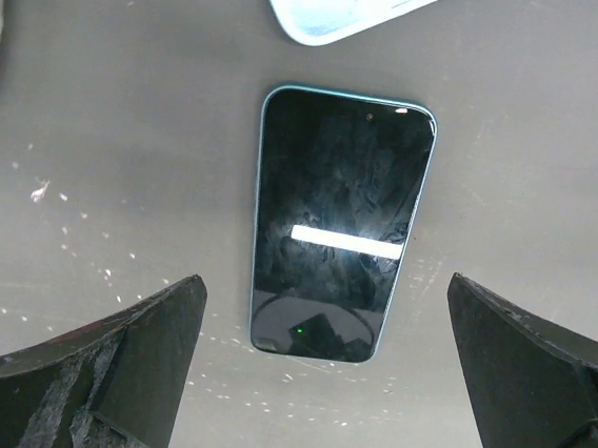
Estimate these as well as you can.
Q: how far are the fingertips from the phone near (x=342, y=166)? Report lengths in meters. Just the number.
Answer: 0.056
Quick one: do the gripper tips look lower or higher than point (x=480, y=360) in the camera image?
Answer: higher
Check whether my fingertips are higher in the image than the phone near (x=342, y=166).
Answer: no
